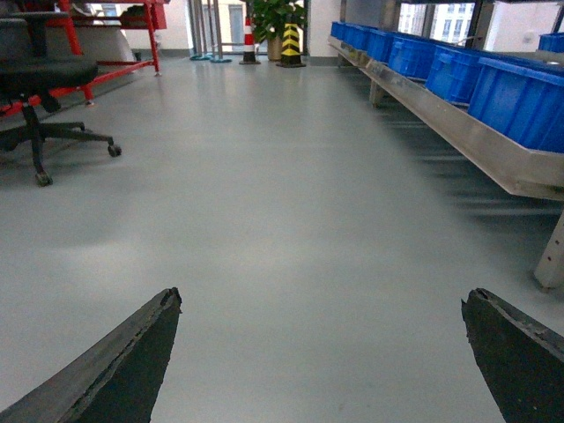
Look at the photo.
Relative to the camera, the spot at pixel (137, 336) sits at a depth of 80 millimeters.
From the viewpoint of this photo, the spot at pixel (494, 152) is 889 millimeters away.
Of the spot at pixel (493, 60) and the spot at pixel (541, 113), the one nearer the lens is the spot at pixel (541, 113).
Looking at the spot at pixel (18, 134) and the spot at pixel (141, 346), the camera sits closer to the spot at pixel (141, 346).
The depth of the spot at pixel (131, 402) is 79 millimeters.
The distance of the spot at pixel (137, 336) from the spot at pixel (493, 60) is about 1154 millimeters.
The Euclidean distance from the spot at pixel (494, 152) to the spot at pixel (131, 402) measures 1006 millimeters.
